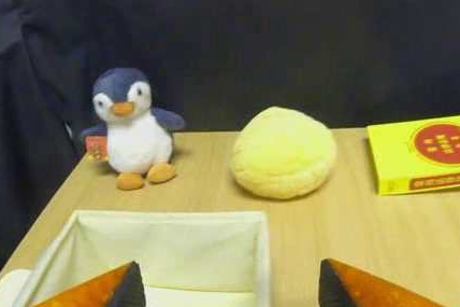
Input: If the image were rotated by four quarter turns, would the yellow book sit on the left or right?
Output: right
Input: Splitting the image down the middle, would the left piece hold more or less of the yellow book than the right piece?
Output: less
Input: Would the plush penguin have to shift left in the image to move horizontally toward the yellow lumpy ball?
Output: no
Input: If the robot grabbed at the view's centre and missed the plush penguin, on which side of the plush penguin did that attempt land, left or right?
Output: right
